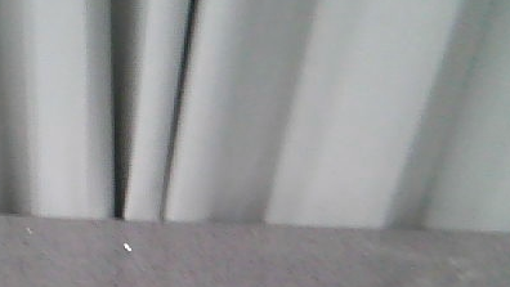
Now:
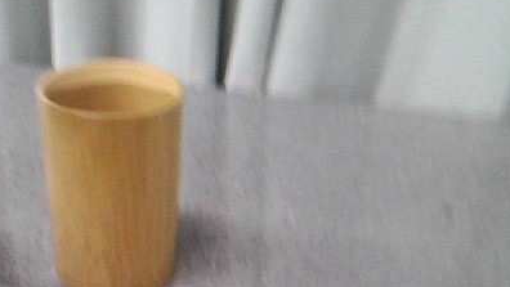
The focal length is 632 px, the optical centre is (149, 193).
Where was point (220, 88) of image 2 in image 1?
[120, 220]
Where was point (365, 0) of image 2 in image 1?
[247, 131]
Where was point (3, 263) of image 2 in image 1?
out of view
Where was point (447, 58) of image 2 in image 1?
[328, 179]
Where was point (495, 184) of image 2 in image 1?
out of view
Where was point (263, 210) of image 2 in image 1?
out of view
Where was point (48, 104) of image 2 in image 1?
out of view
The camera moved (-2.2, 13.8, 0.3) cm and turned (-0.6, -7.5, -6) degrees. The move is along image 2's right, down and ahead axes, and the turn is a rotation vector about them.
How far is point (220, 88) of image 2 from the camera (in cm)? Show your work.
Match in image 1: (120, 220)
Lens distortion: small
Corrected for the turn = (120, 220) rotated by (0.6, 7.5, 6) degrees = (200, 215)
Parallax in y = 215 - 88 = 127 px
Pixels from centre = 215 - 193 = 22 px
Depth = (focal length × move down - pixels from centre × move ahead) / parallax = (632 × 13.8 - 22 × 0.3) / 127 = (8721.6 - 6.6) / 127 = 8715 / 127 = 68.6 cm
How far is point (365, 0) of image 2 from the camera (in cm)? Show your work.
Match in image 1: (247, 131)
Lens distortion: small
Corrected for the turn = (247, 131) rotated by (0.6, 7.5, 6) degrees = (341, 138)
Parallax in y = 138 - 0 = 138 px
Pixels from centre = 138 - 193 = -55 px
Depth = (focal length × move down - pixels from centre × move ahead) / parallax = (632 × 13.8 - (-55) × 0.3) / 138 = (8721.6 - (-16.5)) / 138 = 8738.1 / 138 = 63.3 cm
